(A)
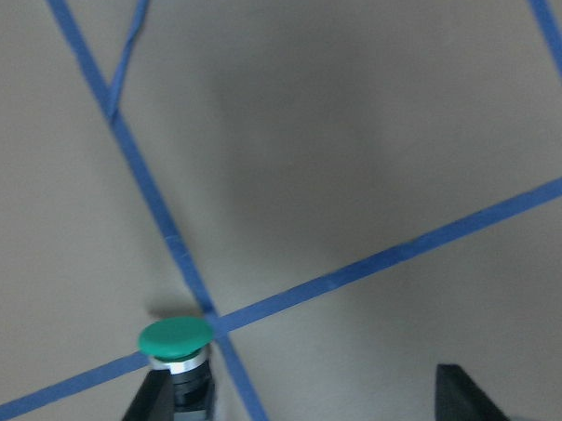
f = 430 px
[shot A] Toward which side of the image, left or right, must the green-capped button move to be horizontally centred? Right.
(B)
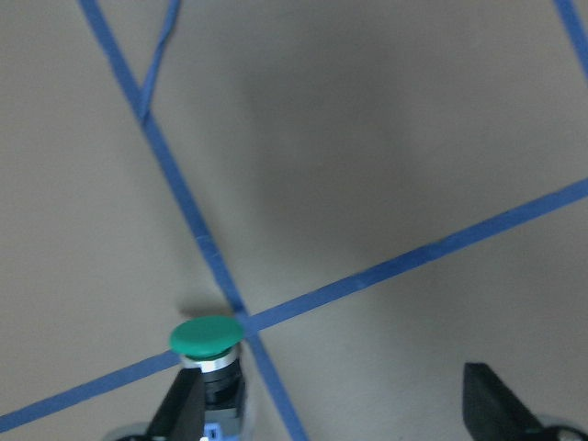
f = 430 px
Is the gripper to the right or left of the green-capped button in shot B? Right.
